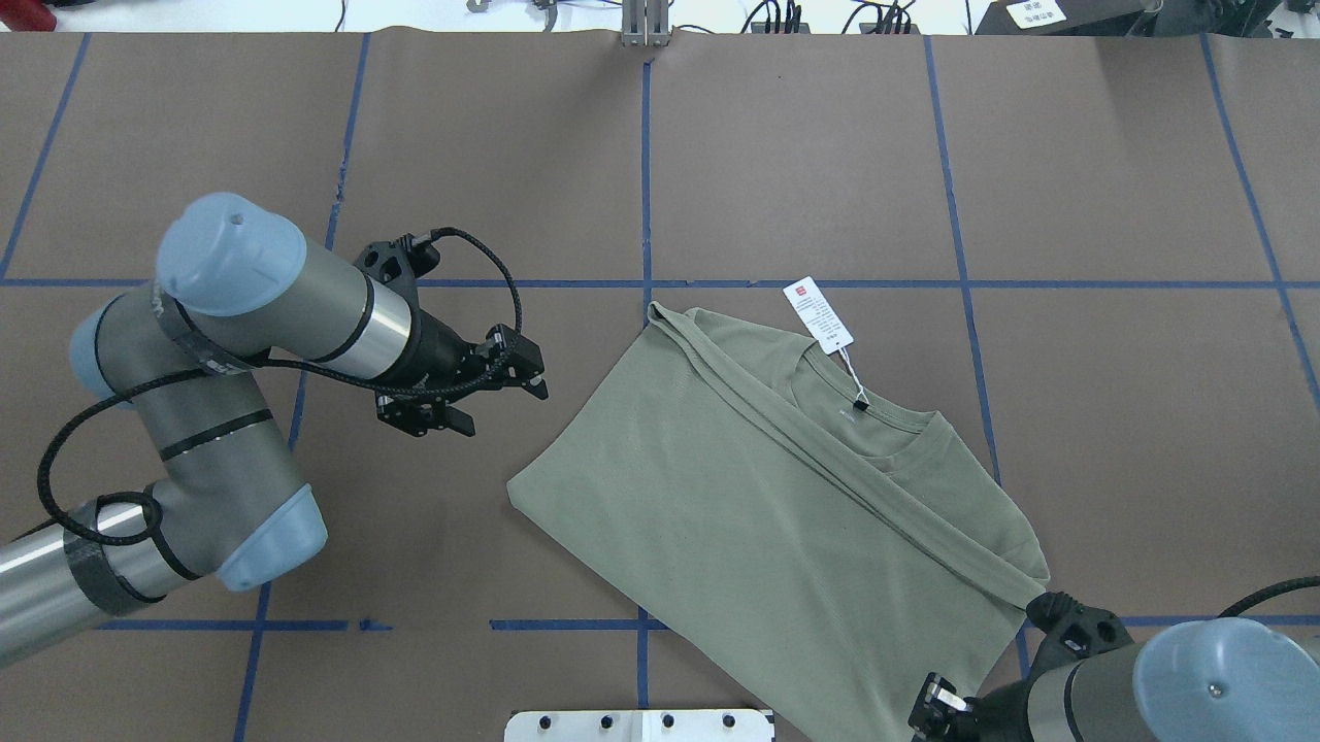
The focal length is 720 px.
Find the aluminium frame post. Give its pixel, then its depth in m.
(644, 23), 0.991 m
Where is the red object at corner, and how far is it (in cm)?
(20, 15), 112.0 cm
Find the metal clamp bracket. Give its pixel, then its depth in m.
(550, 7), 1.187 m
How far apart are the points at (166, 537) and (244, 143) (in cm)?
68.9
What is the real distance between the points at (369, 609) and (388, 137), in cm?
60.7
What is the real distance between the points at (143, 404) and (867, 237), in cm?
78.0
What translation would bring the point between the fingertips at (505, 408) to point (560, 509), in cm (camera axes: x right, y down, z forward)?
4.5, 11.1, 6.1
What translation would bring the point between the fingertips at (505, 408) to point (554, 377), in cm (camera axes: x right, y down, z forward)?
2.6, -2.9, 14.3
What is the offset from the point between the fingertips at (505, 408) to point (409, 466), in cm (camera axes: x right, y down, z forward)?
-13.2, 7.1, 10.6
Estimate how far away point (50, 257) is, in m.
0.898
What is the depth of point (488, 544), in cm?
78.8
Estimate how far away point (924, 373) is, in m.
0.859
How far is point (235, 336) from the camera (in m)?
0.473
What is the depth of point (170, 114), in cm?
98.2
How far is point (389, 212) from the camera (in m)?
0.932
